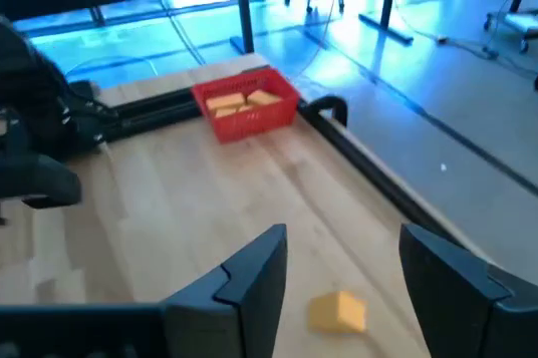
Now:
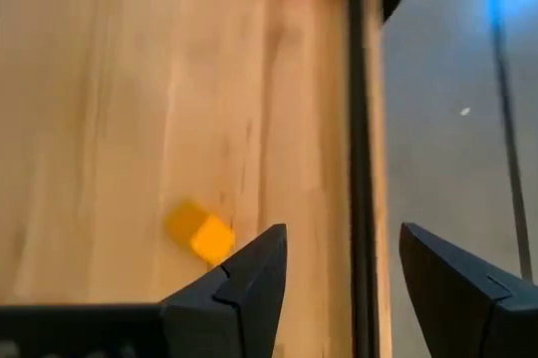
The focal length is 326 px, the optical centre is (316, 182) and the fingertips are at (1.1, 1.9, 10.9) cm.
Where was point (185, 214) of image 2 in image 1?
[317, 305]
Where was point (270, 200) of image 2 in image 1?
[366, 265]
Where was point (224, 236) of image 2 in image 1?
[354, 304]
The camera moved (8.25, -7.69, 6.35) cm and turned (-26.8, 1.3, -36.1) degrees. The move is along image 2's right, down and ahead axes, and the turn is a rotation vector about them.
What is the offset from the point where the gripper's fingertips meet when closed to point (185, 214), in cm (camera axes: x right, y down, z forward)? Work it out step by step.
In image 1: (317, 305)
Lens distortion: small
Without the rotation = (317, 305) rotated by (26.8, -1.3, 36.1) degrees = (287, 133)
Shift in x = 287 - 185 = 102 px
Pixels from centre = 287 - 316 = -29 px
Depth = (focal length × move right - pixels from centre × move ahead) / shift = (326 × 8.25 - (-29) × 6.35) / 102 = (2689.5 - (-184.15)) / 102 = 2873.65 / 102 = 28.2 cm
Right of the camera = (x - centre x) × depth / focal length = (185 - 316) × 28.2 / 326 = -11.3 cm
Down from the camera = (y - centre y) × depth / focal length = (214 - 182) × 28.2 / 326 = 2.8 cm
Offset = (right, down, depth) - fingertips = (-11.3, 2.8, 28.2) - (1.1, 1.9, 10.9) = (-12.4, 0.9, 17.3) cm
Between the fingers? no
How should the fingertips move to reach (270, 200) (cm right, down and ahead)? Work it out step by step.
In image 1: (366, 265)
Lens distortion: small
Without the rotation = (366, 265) rotated by (26.8, -1.3, 36.1) degrees = (347, 131)
Shift in x = 347 - 270 = 77 px
Pixels from centre = 347 - 316 = 31 px
Depth = (focal length × move right - pixels from centre × move ahead) / shift = (326 × 8.25 - 31 × 6.35) / 77 = (2689.5 - 196.85) / 77 = 2492.65 / 77 = 32.4 cm
Right of the camera = (x - centre x) × depth / focal length = (270 - 316) × 32.4 / 326 = -4.6 cm
Down from the camera = (y - centre y) × depth / focal length = (200 - 182) × 32.4 / 326 = 1.8 cm
Offset = (right, down, depth) - fingertips = (-4.6, 1.8, 32.4) - (1.1, 1.9, 10.9) = (-5.7, -0.1, 21.5) cm
Between the fingers? no
